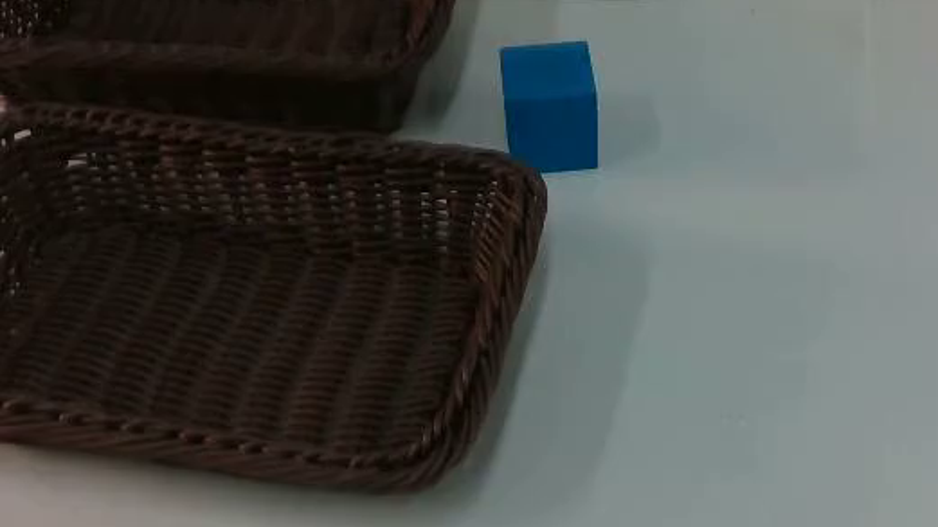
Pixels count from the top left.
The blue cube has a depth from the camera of 57 cm.
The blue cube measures 5 cm across.
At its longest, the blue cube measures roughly 7 cm.
